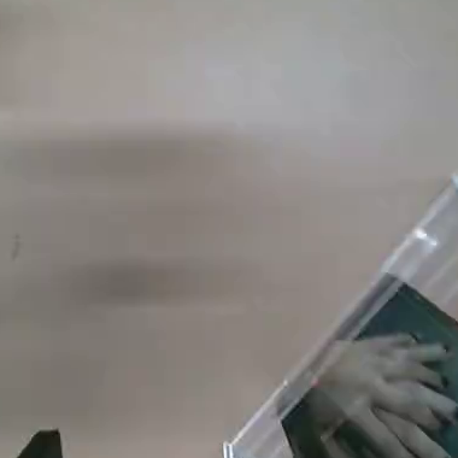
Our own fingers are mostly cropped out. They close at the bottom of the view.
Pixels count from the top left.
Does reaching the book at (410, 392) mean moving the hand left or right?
right
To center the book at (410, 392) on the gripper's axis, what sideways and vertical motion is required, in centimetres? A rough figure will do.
right by 15, down by 4
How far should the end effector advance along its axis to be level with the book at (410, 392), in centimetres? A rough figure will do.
16
